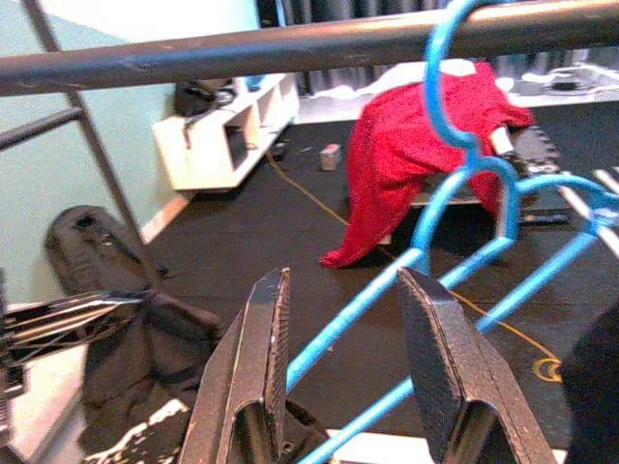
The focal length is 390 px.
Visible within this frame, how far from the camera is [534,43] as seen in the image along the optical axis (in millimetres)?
143

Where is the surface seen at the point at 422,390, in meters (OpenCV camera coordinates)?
(0.025, 0.036, 0.085)

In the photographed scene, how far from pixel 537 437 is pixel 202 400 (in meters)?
0.056

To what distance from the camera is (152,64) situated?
164mm

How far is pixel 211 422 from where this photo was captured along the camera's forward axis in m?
0.066

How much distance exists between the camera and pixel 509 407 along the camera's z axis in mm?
66

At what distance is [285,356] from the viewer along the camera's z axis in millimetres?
82

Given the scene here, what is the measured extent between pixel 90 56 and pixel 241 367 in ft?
0.519

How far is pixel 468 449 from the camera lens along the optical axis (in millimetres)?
71

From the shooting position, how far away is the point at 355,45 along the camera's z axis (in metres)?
0.152

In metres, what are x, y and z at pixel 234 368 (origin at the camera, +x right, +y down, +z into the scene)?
(-0.013, 0.027, 0.073)

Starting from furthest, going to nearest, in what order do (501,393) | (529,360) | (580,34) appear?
(529,360), (580,34), (501,393)

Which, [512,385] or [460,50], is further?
[460,50]

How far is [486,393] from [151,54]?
166 millimetres

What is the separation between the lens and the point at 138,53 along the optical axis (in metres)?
0.161

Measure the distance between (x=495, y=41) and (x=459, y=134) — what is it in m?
0.038

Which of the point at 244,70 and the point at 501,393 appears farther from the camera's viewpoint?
the point at 244,70

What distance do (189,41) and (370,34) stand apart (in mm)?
73

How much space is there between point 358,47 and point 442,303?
109 millimetres

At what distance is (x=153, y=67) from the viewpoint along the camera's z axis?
0.166m

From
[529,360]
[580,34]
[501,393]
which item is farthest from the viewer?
[529,360]

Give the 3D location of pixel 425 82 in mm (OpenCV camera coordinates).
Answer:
(46, -55, 150)

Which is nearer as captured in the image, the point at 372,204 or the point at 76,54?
the point at 76,54
